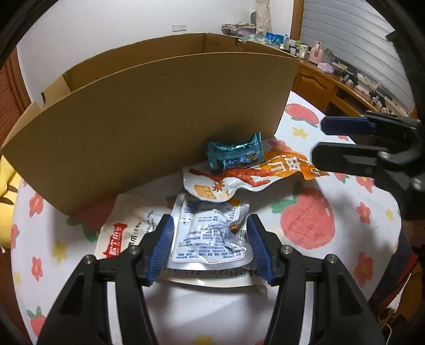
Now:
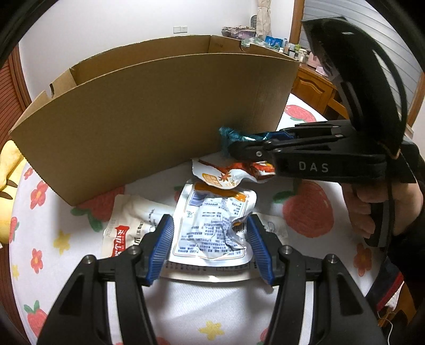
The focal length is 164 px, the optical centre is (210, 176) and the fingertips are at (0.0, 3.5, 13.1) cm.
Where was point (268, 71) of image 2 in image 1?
[266, 70]
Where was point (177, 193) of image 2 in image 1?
[170, 203]
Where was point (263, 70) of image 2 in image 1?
[261, 69]
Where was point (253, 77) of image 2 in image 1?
[248, 77]
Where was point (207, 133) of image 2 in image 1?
[203, 137]
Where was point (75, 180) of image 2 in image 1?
[67, 192]
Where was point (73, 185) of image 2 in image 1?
[68, 195]
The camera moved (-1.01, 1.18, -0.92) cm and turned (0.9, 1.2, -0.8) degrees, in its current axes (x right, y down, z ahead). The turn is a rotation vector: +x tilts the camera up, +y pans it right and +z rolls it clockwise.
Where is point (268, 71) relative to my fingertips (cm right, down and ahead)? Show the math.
In image 1: (266, 70)
Lens distortion: too large to triangulate
Depth ≈ 13.3 cm
Right of the camera ≈ 5.8 cm
Down from the camera ≈ -10.6 cm
From the fingertips = (right, down, depth) - fingertips = (5.8, -10.6, 13.3) - (0.0, 3.5, 13.1) = (5.8, -14.1, 0.2) cm
Between the fingers? no
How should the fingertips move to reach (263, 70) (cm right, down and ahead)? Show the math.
In image 1: (261, 69)
Lens distortion: too large to triangulate
Depth ≈ 13.0 cm
Right of the camera ≈ 5.2 cm
Down from the camera ≈ -10.4 cm
From the fingertips = (right, down, depth) - fingertips = (5.2, -10.4, 13.0) - (0.0, 3.5, 13.1) = (5.2, -13.9, -0.1) cm
Between the fingers? no
